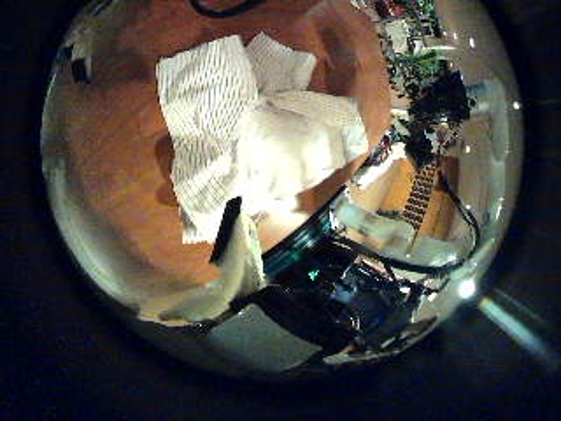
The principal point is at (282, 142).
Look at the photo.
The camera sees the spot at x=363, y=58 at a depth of 372 millimeters.
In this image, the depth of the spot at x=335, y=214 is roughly 474 millimeters.
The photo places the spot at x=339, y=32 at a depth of 289 millimeters.
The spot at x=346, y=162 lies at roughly 324 millimeters from the camera.
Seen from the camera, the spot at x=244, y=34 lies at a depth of 170 millimeters.
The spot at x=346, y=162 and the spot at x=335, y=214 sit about 289 millimeters from each other.
